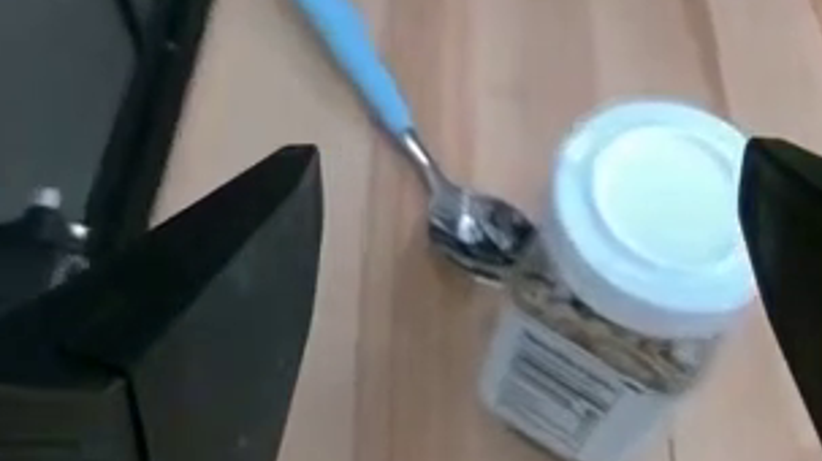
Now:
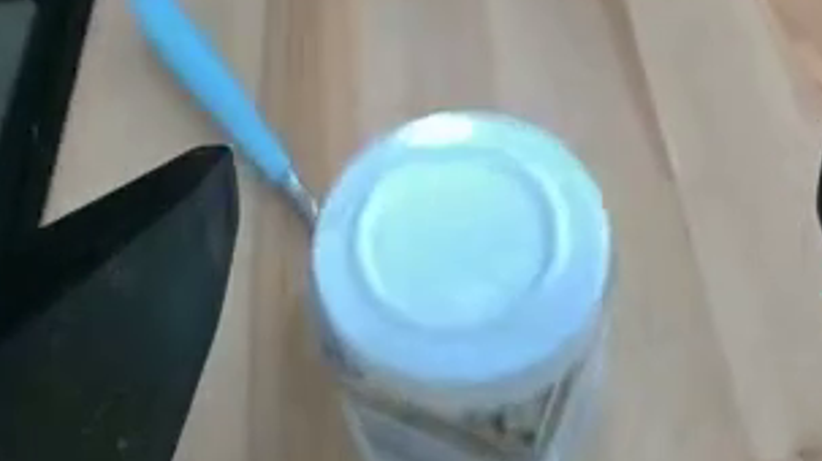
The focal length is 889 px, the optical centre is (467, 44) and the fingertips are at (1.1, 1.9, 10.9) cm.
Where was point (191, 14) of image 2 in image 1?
out of view
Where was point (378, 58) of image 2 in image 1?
[492, 39]
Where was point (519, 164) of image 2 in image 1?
[719, 147]
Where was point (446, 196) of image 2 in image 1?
[666, 162]
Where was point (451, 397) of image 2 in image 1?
[654, 320]
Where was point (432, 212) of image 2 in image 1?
[656, 174]
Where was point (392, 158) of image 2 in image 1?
[623, 122]
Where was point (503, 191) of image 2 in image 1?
[707, 167]
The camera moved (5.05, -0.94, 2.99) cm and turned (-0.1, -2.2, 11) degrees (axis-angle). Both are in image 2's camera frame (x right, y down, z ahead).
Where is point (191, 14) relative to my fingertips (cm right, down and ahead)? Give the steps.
Match in image 1: out of view, so can't triangulate
Estimated depth ≈ 31.4 cm
Right of the camera = (x - centre x) × depth / focal length = (191 - 467) × 31.4 / 889 = -9.7 cm
Down from the camera = (y - centre y) × depth / focal length = (14 - 44) × 31.4 / 889 = -1.1 cm
From the fingertips = (right, down, depth) - fingertips = (-9.7, -1.1, 31.4) - (1.1, 1.9, 10.9) = (-10.8, -3.0, 20.5) cm
Between the fingers? no
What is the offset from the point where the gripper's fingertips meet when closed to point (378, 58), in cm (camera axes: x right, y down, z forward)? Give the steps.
Match in image 1: (492, 39)
Lens distortion: small
Without the rotation = (492, 39) rotated by (0.1, 2.2, -11) degrees = (524, 29)
Parallax in x = 524 - 378 = 146 px
Pixels from centre = 524 - 467 = 57 px
Depth = (focal length × move right - pixels from centre × move ahead) / parallax = (889 × 5.05 - 57 × 2.99) / 146 = (4489.45 - 170.43) / 146 = 4319.02 / 146 = 29.6 cm
Right of the camera = (x - centre x) × depth / focal length = (378 - 467) × 29.6 / 889 = -3.0 cm
Down from the camera = (y - centre y) × depth / focal length = (58 - 44) × 29.6 / 889 = 0.5 cm
From the fingertips = (right, down, depth) - fingertips = (-3.0, 0.5, 29.6) - (1.1, 1.9, 10.9) = (-4.1, -1.4, 18.7) cm
Between the fingers? no
